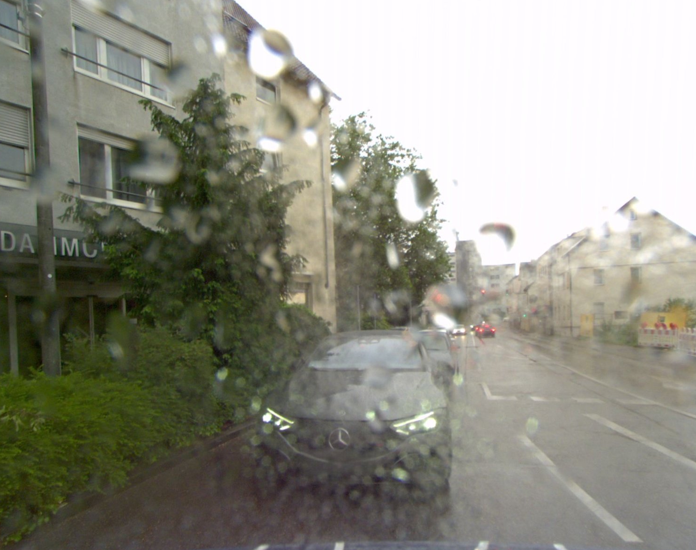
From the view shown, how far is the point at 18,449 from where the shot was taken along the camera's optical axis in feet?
10.2

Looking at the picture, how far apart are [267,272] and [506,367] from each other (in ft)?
38.5

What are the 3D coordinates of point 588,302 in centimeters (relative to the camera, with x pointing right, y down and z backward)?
(2075, 256, -3727)

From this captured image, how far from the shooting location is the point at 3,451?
116 inches

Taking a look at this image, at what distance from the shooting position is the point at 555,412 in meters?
7.83

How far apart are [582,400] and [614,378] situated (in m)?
32.7

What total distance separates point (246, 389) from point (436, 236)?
79.8 feet

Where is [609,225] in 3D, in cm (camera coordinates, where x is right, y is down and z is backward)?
(2222, -403, -3755)

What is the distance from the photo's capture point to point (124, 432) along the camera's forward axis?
13.1ft

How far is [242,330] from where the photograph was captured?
7044 mm

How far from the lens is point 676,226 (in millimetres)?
36107

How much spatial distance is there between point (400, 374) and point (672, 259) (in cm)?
4025

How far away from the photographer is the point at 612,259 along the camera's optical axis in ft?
122

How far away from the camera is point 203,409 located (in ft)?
18.5

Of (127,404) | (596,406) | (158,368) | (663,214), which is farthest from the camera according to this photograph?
(663,214)

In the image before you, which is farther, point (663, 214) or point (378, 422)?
point (663, 214)

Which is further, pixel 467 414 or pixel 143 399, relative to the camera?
pixel 467 414

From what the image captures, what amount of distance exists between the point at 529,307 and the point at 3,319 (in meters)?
64.1

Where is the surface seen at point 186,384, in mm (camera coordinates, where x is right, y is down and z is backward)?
(-2079, 1411, -5304)

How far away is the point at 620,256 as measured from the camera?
121 feet

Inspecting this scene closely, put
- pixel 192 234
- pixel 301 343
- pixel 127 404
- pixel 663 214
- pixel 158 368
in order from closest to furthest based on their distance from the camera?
pixel 127 404 → pixel 158 368 → pixel 192 234 → pixel 301 343 → pixel 663 214

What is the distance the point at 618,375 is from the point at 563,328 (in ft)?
23.5

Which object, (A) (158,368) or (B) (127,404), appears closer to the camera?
(B) (127,404)
